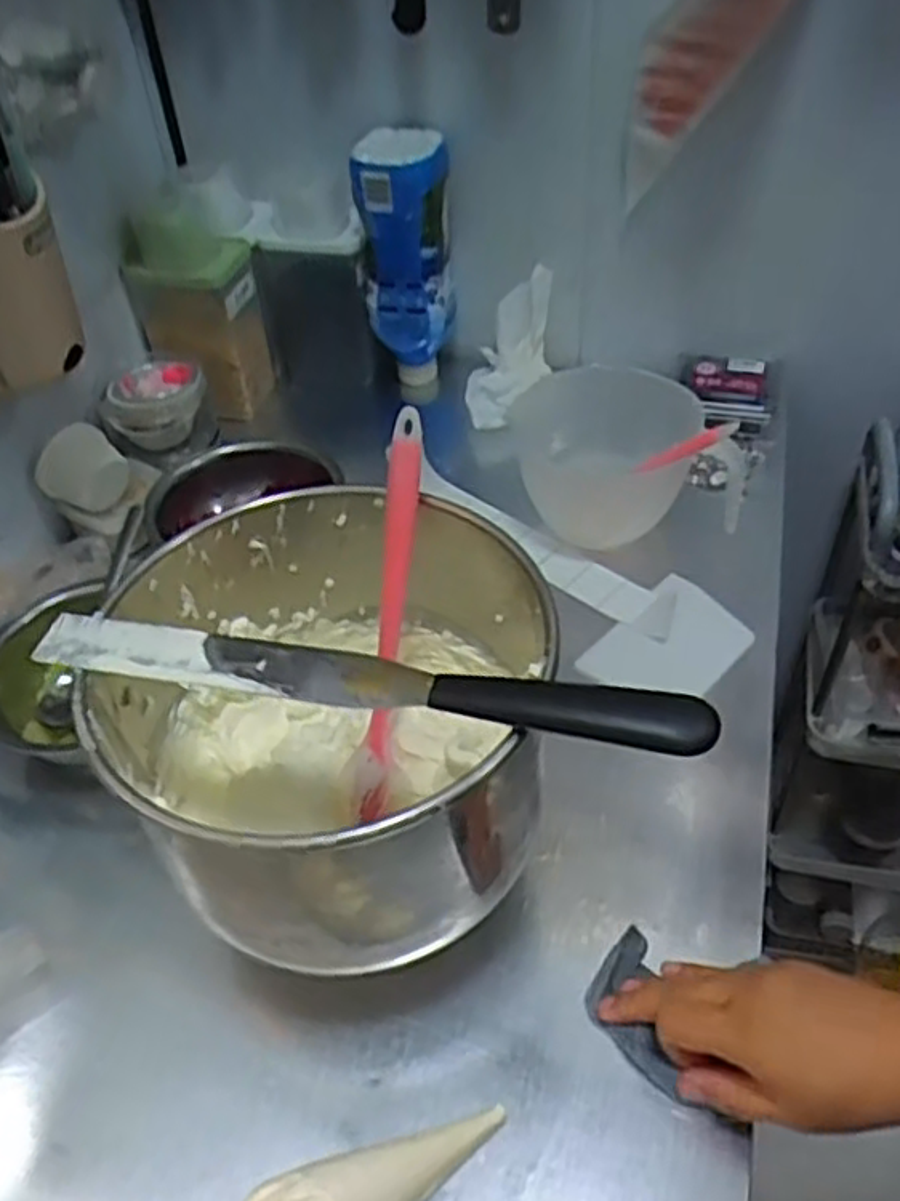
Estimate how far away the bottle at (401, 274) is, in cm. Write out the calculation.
Edge pixels: (396, 128), (408, 390)
True size ≈ 25.4 cm
Size in pixels = √((408 - 396)² + (390 - 128)²) = 262 px
Focal length ≈ 970 px
Depth = focal length × true size / size in pixels = 970 × 25.4 / 262 = 94.0 cm
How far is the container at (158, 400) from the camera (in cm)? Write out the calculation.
Edge pixels: (100, 406), (200, 406)
True size ≈ 9.3 cm
Size in pixels = 200 - 100 = 100 px
Depth = focal length × true size / size in pixels = 970 × 9.3 / 100 = 90.2 cm
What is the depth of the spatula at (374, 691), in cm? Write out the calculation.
Edge pixels: (38, 640), (719, 730)
True size ≈ 30.9 cm
Size in pixels = √((719 - 38)² + (730 - 640)²) = 687 px
Depth = focal length × true size / size in pixels = 970 × 30.9 / 687 = 43.6 cm
